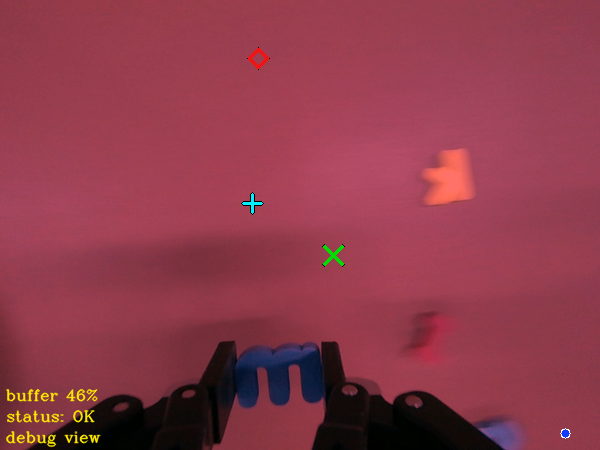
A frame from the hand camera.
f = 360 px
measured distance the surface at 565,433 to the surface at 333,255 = 19.9 cm
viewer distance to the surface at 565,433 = 24.4 cm
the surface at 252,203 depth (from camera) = 23.6 cm
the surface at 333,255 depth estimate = 23.8 cm
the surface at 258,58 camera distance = 23.0 cm
